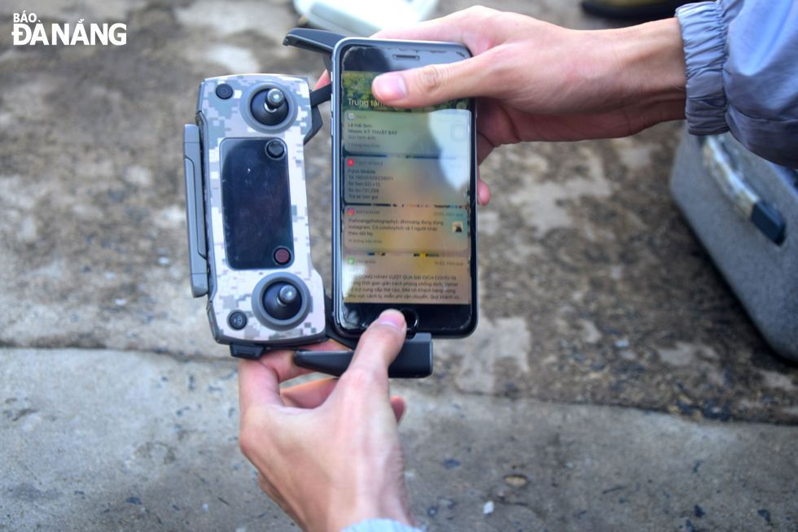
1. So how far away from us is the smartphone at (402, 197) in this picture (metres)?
I'd estimate 0.410 meters.
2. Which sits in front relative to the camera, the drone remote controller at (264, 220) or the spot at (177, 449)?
That would be the drone remote controller at (264, 220).
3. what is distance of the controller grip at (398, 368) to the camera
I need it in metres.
Roughly 0.383 meters from the viewpoint.
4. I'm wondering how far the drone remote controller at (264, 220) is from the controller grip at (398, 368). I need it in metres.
Around 0.093 meters.
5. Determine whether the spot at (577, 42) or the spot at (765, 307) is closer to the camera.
The spot at (577, 42), by the look of it.
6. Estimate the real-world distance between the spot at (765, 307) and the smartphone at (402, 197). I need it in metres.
Around 0.270 meters, point to point.
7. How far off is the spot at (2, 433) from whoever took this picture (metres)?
The depth is 0.444 meters.
